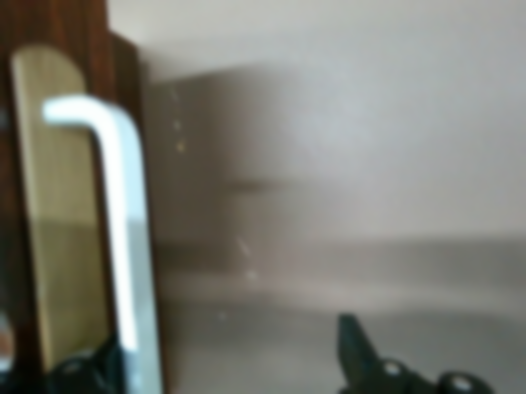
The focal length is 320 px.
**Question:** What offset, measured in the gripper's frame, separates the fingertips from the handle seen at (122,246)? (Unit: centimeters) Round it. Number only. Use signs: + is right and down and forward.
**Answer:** -4, -5, -5

